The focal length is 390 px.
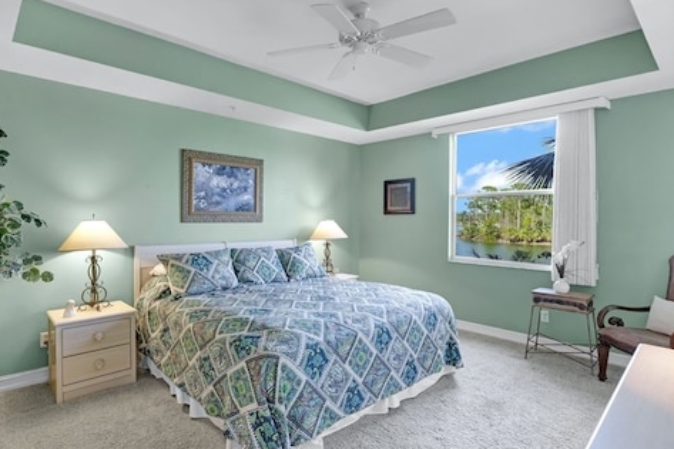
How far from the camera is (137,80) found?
3.03 metres

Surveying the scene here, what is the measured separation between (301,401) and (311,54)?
2783mm

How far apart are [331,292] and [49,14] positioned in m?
2.86

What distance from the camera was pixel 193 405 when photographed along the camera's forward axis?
8.20 ft

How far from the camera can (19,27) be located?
2.34 m

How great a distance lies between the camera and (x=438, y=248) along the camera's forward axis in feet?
16.3

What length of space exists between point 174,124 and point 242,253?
1.43 metres

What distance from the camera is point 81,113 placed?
3094mm

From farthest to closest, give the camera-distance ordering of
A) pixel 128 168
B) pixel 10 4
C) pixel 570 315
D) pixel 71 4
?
pixel 570 315, pixel 128 168, pixel 71 4, pixel 10 4

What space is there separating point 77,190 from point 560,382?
13.8 ft

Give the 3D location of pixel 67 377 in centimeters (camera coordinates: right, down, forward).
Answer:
(-192, 108, 264)

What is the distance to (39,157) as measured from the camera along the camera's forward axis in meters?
2.88

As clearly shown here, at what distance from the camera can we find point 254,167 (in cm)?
438

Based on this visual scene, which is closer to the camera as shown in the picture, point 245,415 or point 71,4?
point 245,415

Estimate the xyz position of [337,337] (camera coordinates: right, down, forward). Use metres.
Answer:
(-0.01, 0.67, 2.36)

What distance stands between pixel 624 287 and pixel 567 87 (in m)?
1.85

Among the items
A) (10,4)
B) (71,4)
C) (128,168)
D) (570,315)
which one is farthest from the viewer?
(570,315)

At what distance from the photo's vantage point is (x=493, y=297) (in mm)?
4536

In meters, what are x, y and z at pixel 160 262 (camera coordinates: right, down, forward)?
(-1.64, 0.36, 3.49)

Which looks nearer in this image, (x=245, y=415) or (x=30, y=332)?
(x=245, y=415)

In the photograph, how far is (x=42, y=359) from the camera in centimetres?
294

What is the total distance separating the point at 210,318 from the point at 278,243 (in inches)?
84.8

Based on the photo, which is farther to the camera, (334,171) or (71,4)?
(334,171)
